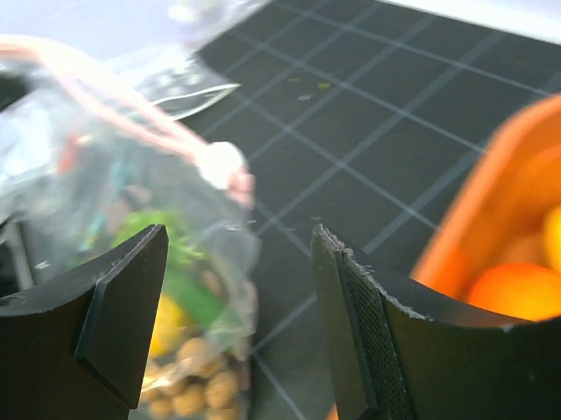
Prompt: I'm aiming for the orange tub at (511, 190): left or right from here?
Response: Right

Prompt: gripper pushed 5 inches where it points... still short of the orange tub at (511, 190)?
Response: Nope

